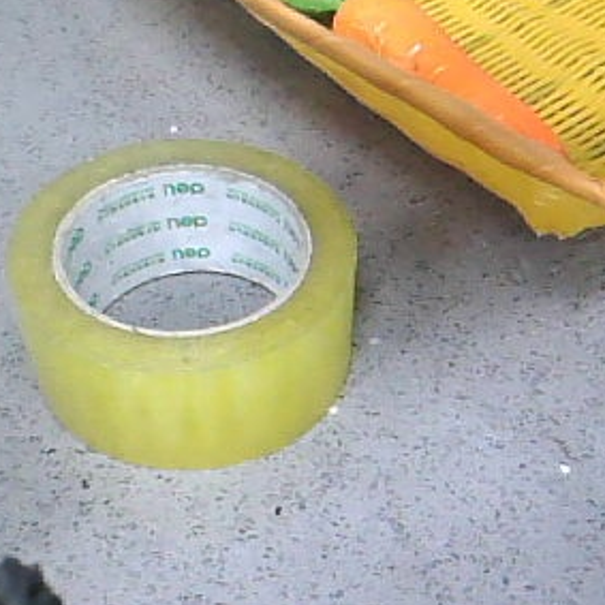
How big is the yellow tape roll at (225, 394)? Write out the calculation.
True span ≈ 10.1 cm
Edge pixels: (18, 304), (351, 304)
Apparent span = 351 − 18 = 333 px
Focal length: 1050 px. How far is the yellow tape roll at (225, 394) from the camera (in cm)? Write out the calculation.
Depth = focal length × true span / apparent span = 1050 × 10.1 / 333 = 31.8 cm
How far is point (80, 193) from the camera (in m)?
0.353
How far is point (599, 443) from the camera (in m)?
0.354
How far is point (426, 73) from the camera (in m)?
0.426
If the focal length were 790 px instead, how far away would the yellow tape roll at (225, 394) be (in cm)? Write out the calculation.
Depth = focal length × true span / apparent span = 790 × 10.1 / 333 = 24.0 cm
